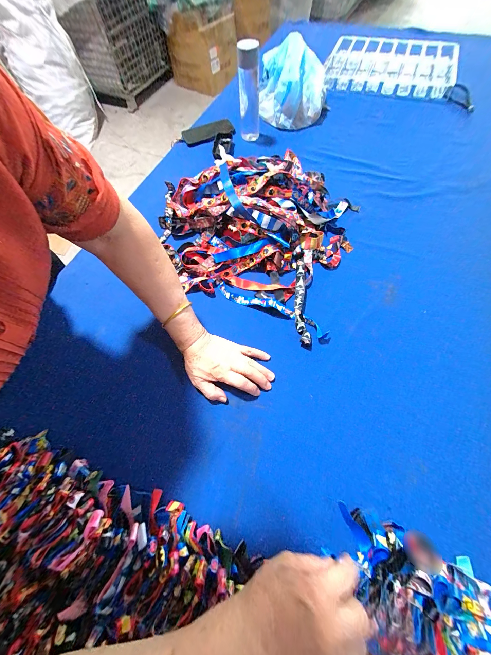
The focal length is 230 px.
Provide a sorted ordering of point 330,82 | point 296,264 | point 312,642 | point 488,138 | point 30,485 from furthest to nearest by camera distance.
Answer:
point 330,82, point 488,138, point 296,264, point 30,485, point 312,642

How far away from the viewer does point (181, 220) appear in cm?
59.7

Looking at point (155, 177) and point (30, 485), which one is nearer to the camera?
point (30, 485)

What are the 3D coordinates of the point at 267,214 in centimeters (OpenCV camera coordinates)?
(4.6, -23.8, 49.2)

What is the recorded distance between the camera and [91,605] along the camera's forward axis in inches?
11.95

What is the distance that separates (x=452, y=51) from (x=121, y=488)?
165.0cm

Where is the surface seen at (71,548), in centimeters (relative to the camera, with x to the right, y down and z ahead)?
(-24.4, 31.0, 32.6)

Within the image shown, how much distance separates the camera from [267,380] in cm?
42.0

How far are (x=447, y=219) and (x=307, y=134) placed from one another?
509 mm

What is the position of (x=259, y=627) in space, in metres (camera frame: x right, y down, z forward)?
(0.014, 0.281, 0.218)

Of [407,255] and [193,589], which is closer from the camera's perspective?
[193,589]

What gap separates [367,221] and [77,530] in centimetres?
82.5

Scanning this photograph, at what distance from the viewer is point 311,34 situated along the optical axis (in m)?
1.13

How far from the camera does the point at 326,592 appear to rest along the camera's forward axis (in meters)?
0.23

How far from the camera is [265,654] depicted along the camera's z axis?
208mm

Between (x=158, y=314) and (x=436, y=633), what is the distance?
0.54 meters

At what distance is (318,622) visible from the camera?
21.8cm

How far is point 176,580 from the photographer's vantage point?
0.31 metres

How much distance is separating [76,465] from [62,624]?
17.6 cm

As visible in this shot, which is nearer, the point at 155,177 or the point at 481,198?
the point at 481,198

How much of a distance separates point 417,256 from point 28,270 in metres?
0.70

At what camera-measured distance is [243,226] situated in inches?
19.92

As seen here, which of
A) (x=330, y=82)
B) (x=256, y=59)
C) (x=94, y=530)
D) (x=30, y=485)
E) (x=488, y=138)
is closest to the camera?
(x=94, y=530)
